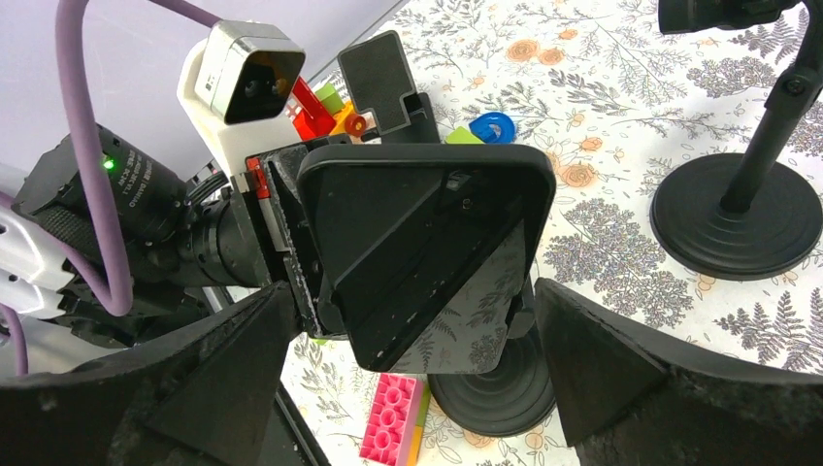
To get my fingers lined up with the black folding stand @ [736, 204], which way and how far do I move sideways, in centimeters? right: 24.4 cm
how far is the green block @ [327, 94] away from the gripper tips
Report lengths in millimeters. roughly 425 mm
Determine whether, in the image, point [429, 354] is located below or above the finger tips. below
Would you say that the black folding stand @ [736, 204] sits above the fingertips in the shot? yes
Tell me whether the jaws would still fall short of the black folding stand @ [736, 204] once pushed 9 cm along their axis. yes
